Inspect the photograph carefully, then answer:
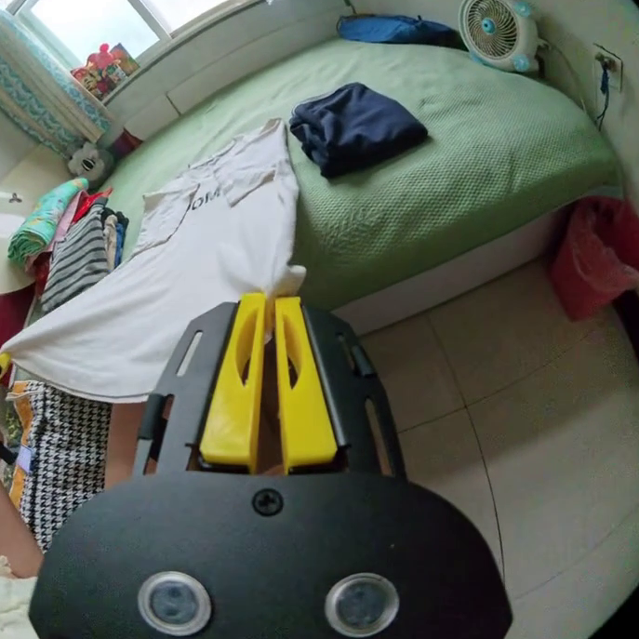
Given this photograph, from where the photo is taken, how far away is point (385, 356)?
0.790 m

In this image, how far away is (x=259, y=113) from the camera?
710 mm

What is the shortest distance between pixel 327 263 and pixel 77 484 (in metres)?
1.034

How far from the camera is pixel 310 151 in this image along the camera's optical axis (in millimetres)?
453

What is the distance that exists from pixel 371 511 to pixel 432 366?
2.504 ft

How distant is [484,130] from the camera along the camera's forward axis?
370 millimetres

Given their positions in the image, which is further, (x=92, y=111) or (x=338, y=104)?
(x=92, y=111)

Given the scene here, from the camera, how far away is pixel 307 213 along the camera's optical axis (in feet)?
1.361

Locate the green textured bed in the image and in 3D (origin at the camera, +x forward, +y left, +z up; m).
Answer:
[460,160], at (0.367, -0.254, 0.264)

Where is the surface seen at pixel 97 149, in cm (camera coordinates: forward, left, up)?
(109.1, 146.7, 115.8)

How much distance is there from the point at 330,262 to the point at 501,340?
0.619 m

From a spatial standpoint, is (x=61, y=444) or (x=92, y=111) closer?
(x=61, y=444)

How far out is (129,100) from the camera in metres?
1.023

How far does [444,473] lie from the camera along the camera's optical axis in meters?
0.602

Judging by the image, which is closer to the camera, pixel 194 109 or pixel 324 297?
pixel 324 297

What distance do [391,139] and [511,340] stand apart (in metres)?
0.648

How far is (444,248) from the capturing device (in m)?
0.403

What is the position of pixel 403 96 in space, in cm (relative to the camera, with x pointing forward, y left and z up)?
(47.9, -22.7, 53.0)
